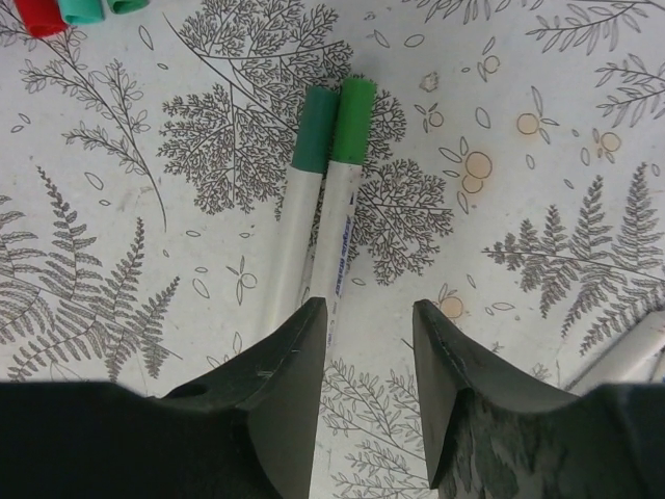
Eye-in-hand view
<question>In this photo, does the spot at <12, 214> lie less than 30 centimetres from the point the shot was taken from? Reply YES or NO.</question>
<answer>YES</answer>
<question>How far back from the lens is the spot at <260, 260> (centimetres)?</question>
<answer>18.9 centimetres</answer>
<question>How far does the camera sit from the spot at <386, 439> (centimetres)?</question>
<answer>20.4 centimetres</answer>
